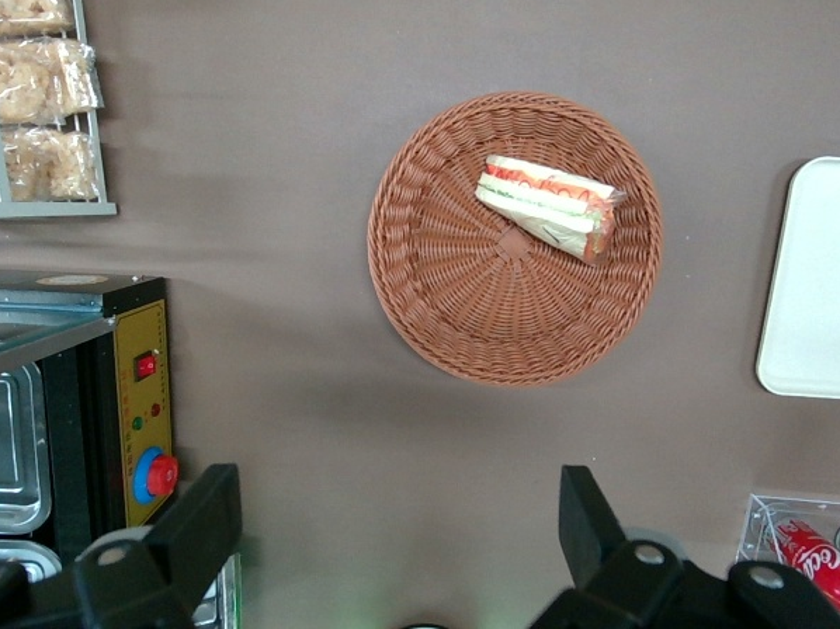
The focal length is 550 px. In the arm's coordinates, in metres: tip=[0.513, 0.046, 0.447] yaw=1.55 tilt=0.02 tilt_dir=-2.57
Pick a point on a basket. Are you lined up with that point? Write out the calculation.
Basket: pixel (492, 305)
Going straight down, the gripper lands at: (436, 288)
Error right in the picture ≈ 0.059 m
Error up in the picture ≈ -0.019 m
Picture right, in the arm's axes = (cos(yaw), sin(yaw)) = (cos(1.55), sin(1.55)) = (0.021, 1.000)
Picture up, in the arm's axes = (-sin(yaw), cos(yaw)) = (-1.000, 0.021)
Move = error right · picture right + error up · picture up = 0.059 · (0.021, 1.000) + (-0.019) · (-1.000, 0.021) = (0.020, 0.059) m
Goal = tip + move = (0.513, 0.046) + (0.020, 0.059) = (0.533, 0.105) m
Length of the move = √(0.020² + 0.059²) = 0.062 m
Lined up (within 0.02 m)? 0.062 ≥ 0.02, so no
